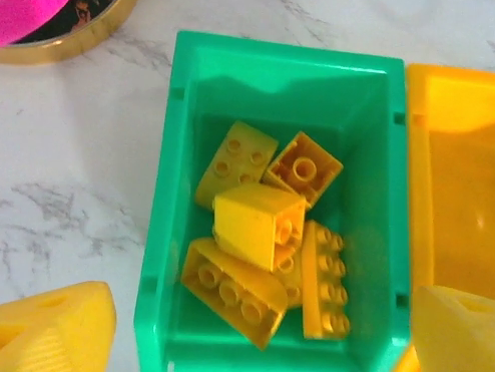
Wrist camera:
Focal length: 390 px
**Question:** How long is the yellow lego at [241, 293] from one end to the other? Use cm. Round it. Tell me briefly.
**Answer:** From one end to the other, the yellow lego at [241, 293] is roughly 6 centimeters.

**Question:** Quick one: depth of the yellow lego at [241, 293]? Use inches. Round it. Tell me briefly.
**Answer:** The yellow lego at [241, 293] appears at a camera distance of 8 inches.

